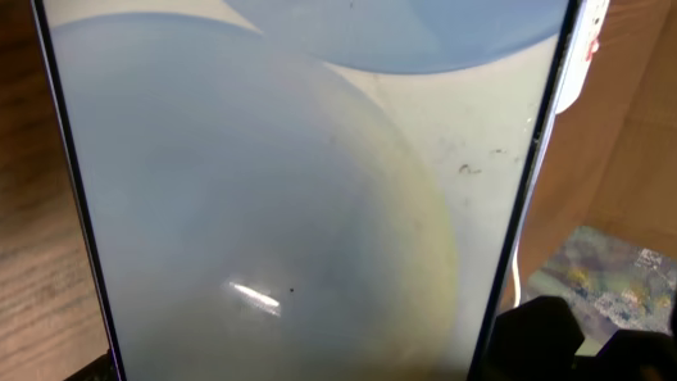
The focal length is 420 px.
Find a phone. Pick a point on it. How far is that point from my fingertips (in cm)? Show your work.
Where the fingertips would meet: at (298, 379), depth ~ 9.5 cm
Phone: at (305, 136), depth ~ 6.3 cm
Forward = object depth - fingertip depth = 6.3 - 9.5 = -3.2 cm
Right of the fingertips ~ 0.1 cm
Down from the fingertips ~ -4.8 cm
Distance = sqrt(forward**2 + right**2 + down**2) = sqrt((-3.2)**2 + 0.1**2 + (-4.8)**2) = 5.8 cm
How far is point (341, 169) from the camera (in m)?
0.065
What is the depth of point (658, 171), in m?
0.674
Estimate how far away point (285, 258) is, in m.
0.073
